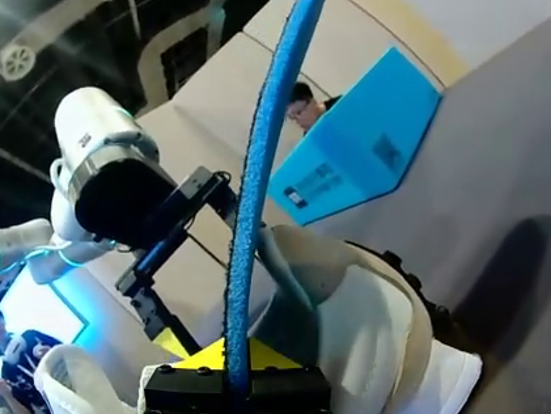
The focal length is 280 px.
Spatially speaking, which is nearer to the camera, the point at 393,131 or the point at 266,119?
the point at 266,119

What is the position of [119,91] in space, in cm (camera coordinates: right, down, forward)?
(-274.4, -223.4, 416.4)

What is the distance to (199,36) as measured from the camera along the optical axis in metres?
4.453

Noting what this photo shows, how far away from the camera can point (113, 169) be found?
16.2 cm

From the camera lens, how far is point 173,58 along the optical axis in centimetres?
452.3

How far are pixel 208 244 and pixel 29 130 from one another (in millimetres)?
4142

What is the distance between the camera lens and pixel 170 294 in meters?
1.564

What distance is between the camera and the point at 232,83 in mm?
1908

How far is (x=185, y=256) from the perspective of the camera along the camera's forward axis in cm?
155.1

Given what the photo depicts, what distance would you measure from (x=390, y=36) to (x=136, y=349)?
9.899ft

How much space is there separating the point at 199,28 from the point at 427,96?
5287 mm

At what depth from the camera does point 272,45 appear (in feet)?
6.202

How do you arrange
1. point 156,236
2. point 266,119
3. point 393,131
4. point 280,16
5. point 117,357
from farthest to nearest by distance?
point 280,16, point 117,357, point 393,131, point 156,236, point 266,119

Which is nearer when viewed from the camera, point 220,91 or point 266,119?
point 266,119

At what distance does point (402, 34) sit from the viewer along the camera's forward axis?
1701 mm

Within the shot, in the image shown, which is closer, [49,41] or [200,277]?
[200,277]

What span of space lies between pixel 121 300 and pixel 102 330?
0.267 m

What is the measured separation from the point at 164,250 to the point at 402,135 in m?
0.374

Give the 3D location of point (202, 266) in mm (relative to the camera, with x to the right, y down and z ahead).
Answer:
(-431, 350, 1560)

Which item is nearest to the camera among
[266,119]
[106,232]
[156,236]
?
[266,119]

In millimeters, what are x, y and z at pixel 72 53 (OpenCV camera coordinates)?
(-2889, -2477, 2834)

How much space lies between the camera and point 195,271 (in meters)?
1.557

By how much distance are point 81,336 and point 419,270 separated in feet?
6.713
